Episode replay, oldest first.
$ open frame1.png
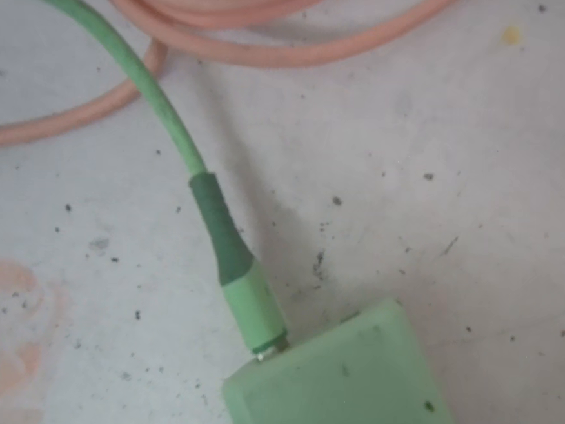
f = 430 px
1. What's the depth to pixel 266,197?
Around 11.1 centimeters.
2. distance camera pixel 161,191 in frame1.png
Around 11.6 centimeters.
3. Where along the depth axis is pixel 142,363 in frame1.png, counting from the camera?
Around 11.3 centimeters.
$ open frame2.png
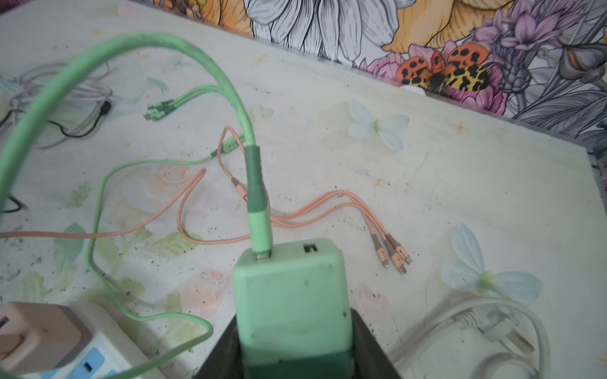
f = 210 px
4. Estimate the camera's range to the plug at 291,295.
Around 7.1 centimeters.
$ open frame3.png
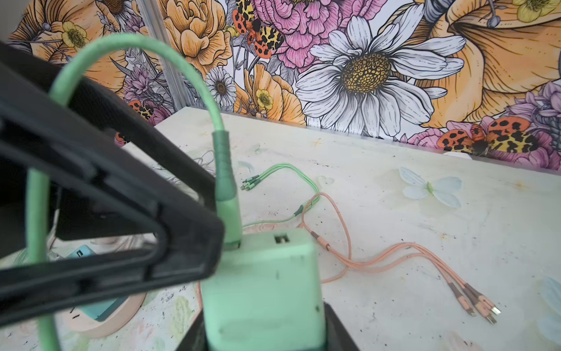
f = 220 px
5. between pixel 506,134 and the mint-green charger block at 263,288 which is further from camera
Pixel 506,134.
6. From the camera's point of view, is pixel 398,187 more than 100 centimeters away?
No.
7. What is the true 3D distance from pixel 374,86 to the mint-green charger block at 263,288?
Around 55.6 centimeters.
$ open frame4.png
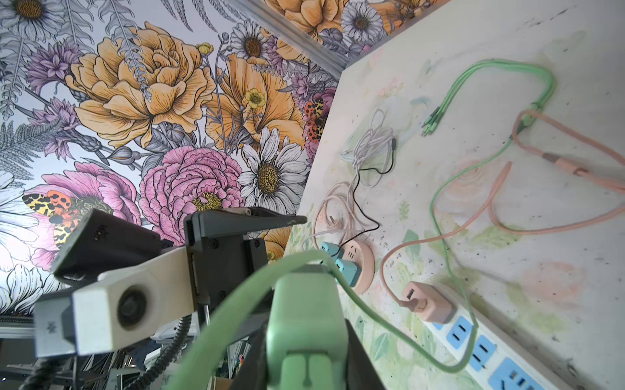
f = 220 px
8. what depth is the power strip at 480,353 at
Around 22.8 centimeters.
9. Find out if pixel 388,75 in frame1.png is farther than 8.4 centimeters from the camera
Yes.
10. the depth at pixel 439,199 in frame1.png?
Around 10.2 centimeters.
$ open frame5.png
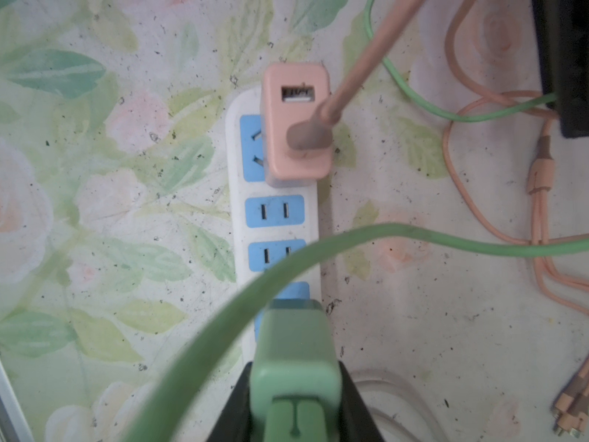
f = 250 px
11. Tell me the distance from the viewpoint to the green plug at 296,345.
Around 7.4 centimeters.
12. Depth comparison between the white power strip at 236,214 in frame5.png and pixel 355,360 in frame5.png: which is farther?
Pixel 355,360 in frame5.png.
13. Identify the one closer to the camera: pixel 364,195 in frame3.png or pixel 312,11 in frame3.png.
Pixel 364,195 in frame3.png.
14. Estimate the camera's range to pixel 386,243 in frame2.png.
Around 25.2 centimeters.
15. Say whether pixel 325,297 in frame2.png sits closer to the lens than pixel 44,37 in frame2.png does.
Yes.
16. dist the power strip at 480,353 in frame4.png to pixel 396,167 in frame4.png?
Around 29.8 centimeters.
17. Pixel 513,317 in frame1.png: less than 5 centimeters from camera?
No.
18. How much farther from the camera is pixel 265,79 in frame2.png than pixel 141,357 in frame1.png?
27.1 centimeters.
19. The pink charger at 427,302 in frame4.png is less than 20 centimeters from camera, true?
No.
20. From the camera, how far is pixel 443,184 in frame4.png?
Around 34.1 centimeters.
